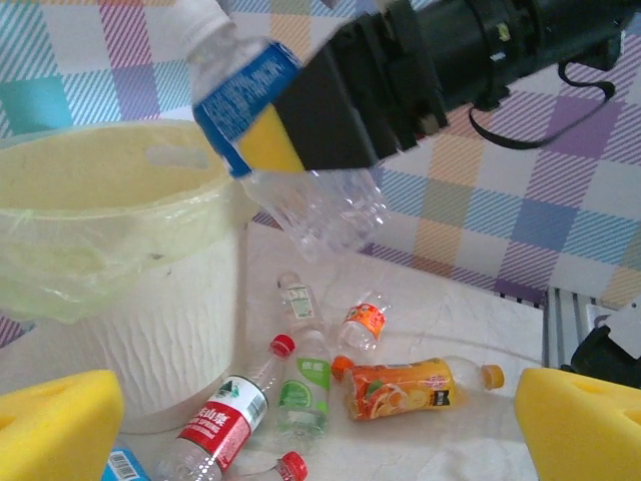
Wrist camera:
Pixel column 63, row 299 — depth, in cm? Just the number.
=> 30.2
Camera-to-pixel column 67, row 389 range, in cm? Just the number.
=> 7.8
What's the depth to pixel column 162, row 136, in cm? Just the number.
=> 51.3
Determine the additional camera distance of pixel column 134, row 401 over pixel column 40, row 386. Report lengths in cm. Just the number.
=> 34.5
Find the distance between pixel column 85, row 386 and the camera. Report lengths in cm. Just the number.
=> 8.0
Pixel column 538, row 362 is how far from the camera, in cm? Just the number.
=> 58.3
